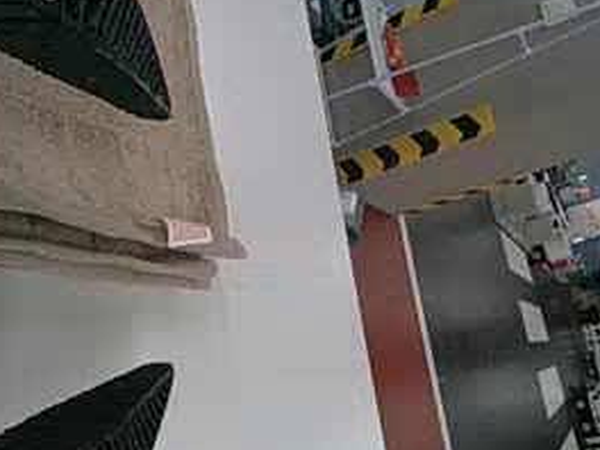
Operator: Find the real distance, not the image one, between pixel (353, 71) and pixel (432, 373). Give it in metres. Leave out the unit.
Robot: 1.79
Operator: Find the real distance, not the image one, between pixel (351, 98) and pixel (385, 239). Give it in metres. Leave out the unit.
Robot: 0.92
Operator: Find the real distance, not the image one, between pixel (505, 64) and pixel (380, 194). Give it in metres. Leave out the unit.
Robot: 0.93
